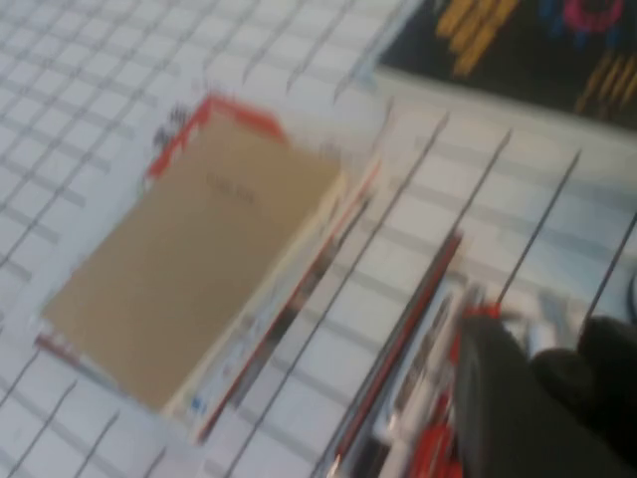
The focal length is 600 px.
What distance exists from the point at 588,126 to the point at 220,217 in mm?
253

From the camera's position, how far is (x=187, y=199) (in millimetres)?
460

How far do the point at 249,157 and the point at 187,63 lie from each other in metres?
0.177

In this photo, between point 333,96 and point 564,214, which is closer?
point 564,214

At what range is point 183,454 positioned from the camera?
0.392m

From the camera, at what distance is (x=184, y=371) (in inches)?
15.13

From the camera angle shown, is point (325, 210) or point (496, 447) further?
point (325, 210)

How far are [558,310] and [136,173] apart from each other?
356 millimetres

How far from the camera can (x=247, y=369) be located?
0.404m

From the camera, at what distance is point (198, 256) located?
1.406 ft

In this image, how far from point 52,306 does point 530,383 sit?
1.397 ft

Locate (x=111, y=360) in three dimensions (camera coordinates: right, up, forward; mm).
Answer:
(-133, -77, 407)

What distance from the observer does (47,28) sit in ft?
2.276

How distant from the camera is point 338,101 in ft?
1.634

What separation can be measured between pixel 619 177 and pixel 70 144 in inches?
18.55

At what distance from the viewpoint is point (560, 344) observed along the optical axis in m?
0.344

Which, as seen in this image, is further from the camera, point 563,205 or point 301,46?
point 301,46

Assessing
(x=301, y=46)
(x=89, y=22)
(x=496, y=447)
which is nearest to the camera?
(x=496, y=447)

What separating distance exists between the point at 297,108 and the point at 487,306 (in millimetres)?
239

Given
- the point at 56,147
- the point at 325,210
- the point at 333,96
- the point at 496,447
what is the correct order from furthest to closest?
1. the point at 56,147
2. the point at 333,96
3. the point at 325,210
4. the point at 496,447

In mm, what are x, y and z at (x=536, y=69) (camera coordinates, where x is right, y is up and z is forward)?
(152, 119, 408)

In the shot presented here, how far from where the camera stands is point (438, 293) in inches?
14.78

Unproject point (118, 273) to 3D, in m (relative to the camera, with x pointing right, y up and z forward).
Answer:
(-0.141, -0.020, 0.445)
